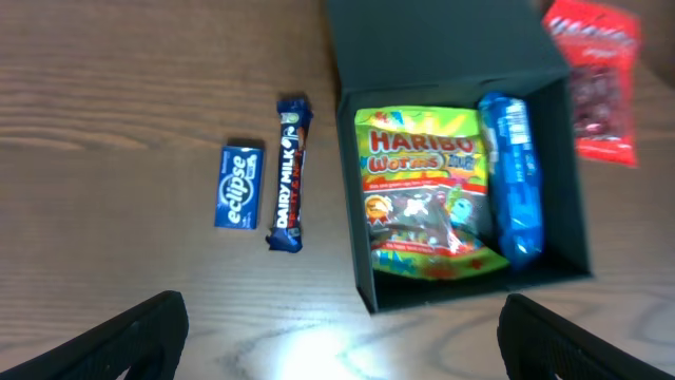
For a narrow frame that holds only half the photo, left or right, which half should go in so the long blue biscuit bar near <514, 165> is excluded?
left
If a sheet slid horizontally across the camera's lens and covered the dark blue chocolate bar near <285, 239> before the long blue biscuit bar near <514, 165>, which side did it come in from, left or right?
left
